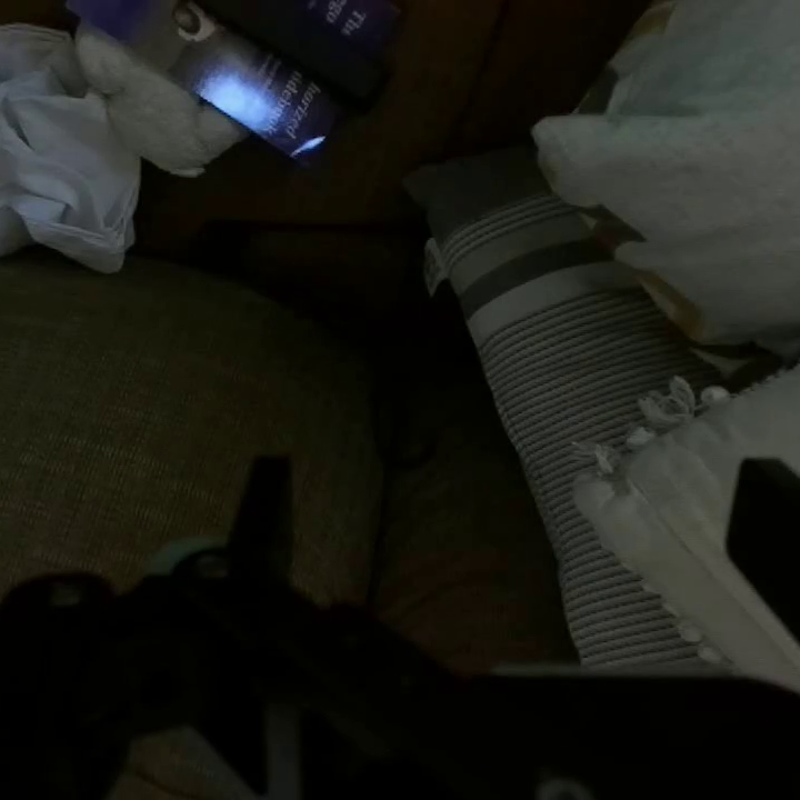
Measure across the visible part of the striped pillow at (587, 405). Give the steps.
Actual span ≈ 15.5 cm
Endpoints: (510, 437), (699, 361)
Apparent span = sqrt((699 - 510)^2 + (437 - 361)^2) = 204 px
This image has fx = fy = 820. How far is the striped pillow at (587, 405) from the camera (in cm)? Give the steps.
Distance from the camera = focal length * actual span / apparent span = 820 * 15.5 / 204 = 62.3 cm
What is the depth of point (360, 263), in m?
0.807
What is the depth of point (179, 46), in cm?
66.8
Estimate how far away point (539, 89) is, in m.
0.726
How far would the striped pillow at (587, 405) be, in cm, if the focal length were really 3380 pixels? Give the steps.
Distance from the camera = focal length * actual span / apparent span = 3380 * 15.5 / 204 = 256.8 cm
